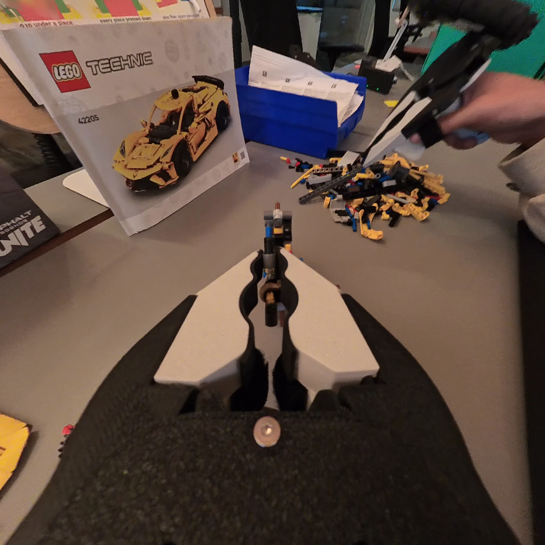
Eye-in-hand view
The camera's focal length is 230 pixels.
greater camera distance (the point at [378, 285], the point at [339, 59]) - The point at [339, 59]
the point at [196, 250] depth (from camera) - 295 mm
distance from camera to the point at [119, 449] - 50 mm
